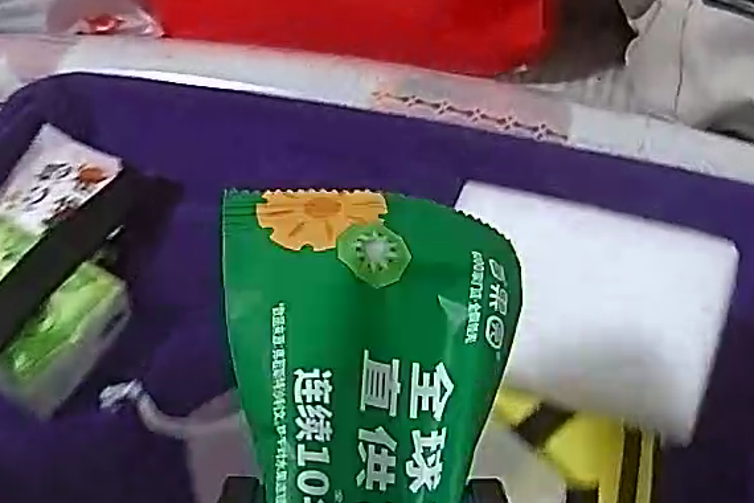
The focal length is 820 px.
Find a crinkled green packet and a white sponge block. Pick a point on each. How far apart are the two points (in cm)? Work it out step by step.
Crinkled green packet: at (372, 310), depth ≈ 12.7 cm
White sponge block: at (622, 298), depth ≈ 20.1 cm
Difference in the image plane ≈ 6.5 cm
Depth difference = 20.1 - 12.7 = 7.4 cm
Total distance = √(difference in the image plane² + depth difference²) = √(6.5² + 7.4²) = 9.8 cm
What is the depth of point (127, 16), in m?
0.447
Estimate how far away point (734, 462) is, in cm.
22.3
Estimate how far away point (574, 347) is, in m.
0.202
